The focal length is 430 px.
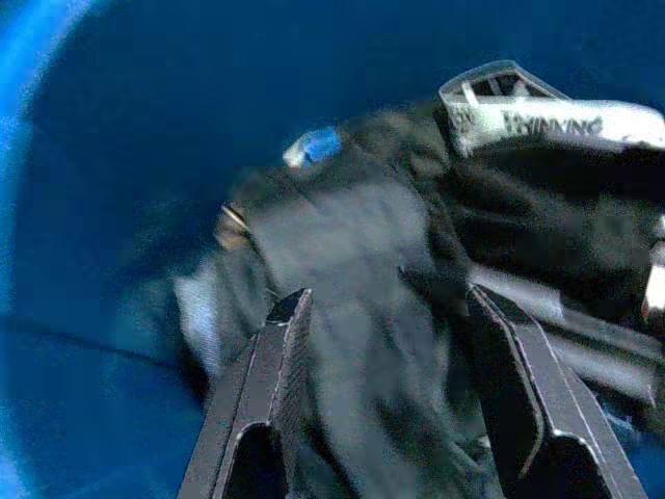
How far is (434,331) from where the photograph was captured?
196 millimetres

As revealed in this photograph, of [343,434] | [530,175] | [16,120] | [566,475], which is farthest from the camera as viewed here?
[530,175]

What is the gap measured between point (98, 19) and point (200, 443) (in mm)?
114

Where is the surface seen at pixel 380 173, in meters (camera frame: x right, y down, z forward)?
(0.026, -0.042, 0.233)

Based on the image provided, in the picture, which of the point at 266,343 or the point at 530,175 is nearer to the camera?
the point at 266,343

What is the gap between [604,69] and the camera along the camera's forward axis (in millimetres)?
214

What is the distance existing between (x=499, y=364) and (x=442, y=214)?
14.7 cm

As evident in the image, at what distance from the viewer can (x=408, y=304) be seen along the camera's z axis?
0.196 metres

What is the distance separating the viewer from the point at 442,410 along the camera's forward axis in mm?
183

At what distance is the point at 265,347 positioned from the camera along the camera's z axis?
81 millimetres

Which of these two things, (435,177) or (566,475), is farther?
(435,177)

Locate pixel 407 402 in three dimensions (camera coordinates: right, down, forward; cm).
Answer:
(3.1, 6.4, 17.5)

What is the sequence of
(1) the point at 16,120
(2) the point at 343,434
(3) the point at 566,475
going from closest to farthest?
(3) the point at 566,475 < (1) the point at 16,120 < (2) the point at 343,434

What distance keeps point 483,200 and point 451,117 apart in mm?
58

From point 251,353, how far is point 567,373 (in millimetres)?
57

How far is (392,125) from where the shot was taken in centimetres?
26.0

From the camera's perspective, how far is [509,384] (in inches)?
3.12

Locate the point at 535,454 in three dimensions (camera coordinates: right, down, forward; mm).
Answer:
(33, 34, 69)

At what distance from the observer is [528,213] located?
197mm

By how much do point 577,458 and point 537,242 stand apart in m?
0.143

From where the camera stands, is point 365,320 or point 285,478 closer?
point 285,478

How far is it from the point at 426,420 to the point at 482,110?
161 millimetres

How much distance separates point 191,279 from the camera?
208 millimetres
